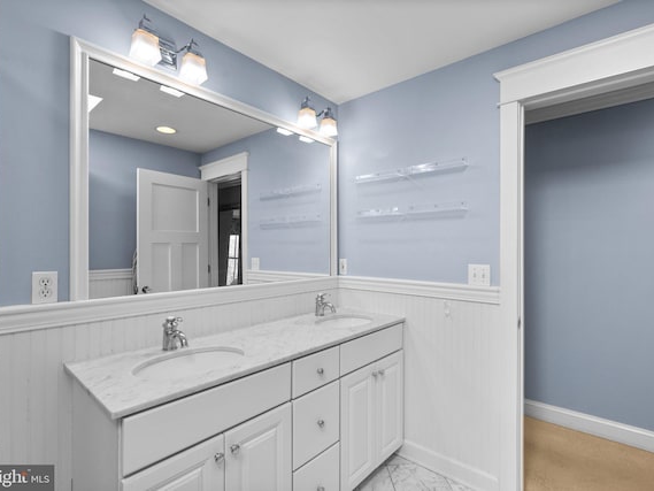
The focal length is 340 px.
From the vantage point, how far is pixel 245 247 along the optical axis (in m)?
2.01

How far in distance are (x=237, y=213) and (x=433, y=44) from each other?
143 centimetres

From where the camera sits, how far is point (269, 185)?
2151mm

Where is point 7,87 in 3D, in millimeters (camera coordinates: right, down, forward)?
(-1071, -530, 1185)

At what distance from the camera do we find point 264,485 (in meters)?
1.29

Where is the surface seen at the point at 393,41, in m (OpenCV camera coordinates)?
(0.36, -1.09, 1.79)

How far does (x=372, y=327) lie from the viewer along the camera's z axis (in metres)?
1.88

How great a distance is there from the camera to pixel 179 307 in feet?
5.29

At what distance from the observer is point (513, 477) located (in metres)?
1.71

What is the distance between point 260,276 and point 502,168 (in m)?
1.49

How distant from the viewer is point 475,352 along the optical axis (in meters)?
1.86

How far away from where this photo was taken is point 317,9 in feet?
5.15

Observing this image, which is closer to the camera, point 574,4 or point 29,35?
point 29,35

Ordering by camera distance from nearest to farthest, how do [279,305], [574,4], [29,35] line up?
[29,35]
[574,4]
[279,305]

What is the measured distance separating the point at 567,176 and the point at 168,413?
2864mm

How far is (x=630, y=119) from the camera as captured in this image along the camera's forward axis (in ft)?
7.14

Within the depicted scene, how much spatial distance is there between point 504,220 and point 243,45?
168 cm

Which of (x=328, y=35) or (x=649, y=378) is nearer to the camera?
(x=328, y=35)

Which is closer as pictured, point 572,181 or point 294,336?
point 294,336

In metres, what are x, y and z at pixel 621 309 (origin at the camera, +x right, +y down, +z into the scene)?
(2.01, 0.44, 2.21)

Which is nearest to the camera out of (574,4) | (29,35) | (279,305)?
(29,35)

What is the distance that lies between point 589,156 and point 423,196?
1373mm

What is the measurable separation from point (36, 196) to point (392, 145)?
182 centimetres
